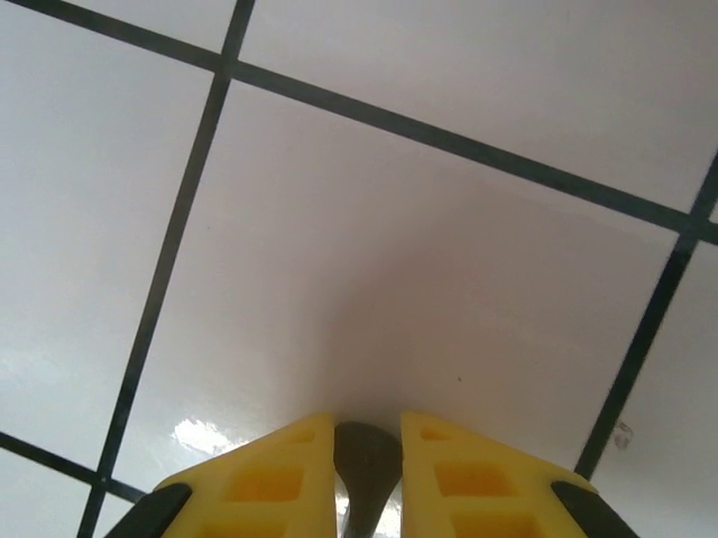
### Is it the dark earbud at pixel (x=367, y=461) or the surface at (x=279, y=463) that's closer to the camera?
The surface at (x=279, y=463)

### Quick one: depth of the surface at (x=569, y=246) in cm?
8.8 centimetres

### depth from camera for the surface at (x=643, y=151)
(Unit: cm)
8.5 centimetres

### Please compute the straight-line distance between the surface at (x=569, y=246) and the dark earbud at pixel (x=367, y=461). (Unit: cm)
6.1 centimetres

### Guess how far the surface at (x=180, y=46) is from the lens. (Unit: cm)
9.3 centimetres

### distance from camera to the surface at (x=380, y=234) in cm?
9.2 centimetres

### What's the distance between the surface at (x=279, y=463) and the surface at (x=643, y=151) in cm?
8.8 centimetres

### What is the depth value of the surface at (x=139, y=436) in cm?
10.3 centimetres

